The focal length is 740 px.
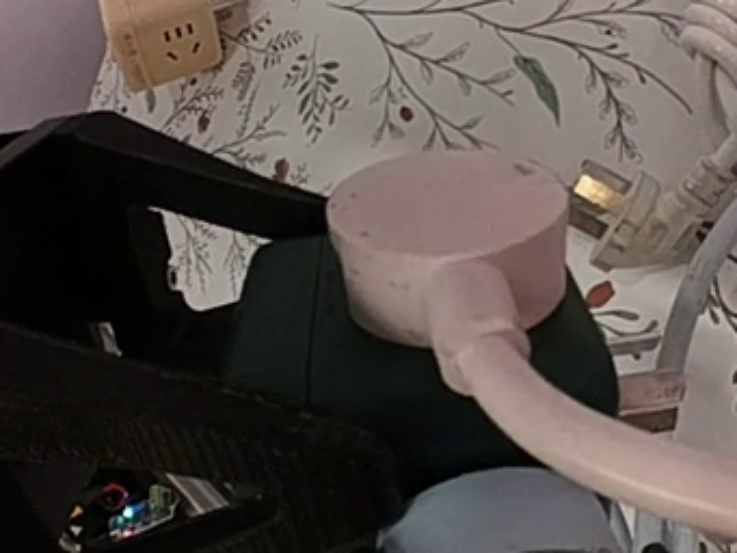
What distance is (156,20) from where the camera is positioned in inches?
14.10

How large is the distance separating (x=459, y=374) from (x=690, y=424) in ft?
0.508

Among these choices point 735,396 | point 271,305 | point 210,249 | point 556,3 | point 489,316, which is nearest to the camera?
point 489,316

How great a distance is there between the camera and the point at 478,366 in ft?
0.288

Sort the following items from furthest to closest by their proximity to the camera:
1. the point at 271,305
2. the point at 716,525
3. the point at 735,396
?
1. the point at 735,396
2. the point at 271,305
3. the point at 716,525

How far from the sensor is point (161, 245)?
16.5cm

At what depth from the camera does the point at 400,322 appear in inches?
4.07

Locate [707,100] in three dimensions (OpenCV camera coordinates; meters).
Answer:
(0.108, -0.056, 0.214)

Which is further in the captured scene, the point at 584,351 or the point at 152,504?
the point at 152,504

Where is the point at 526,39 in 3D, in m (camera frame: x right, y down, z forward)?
(0.059, -0.090, 0.266)

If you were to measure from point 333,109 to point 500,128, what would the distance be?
0.095m

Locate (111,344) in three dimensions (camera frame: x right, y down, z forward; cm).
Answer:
(-6.3, 1.7, 17.4)

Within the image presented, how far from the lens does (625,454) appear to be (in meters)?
0.074

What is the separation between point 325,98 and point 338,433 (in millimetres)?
269

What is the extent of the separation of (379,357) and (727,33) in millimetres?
151

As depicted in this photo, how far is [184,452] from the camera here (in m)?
0.089

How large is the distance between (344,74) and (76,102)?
1.082ft

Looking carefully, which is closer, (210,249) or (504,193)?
(504,193)

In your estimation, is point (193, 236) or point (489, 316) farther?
point (193, 236)

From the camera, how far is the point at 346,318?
0.111 meters

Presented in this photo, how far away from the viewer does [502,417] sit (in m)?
0.084

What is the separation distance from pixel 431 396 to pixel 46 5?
0.538 metres

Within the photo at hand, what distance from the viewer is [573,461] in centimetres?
7.7
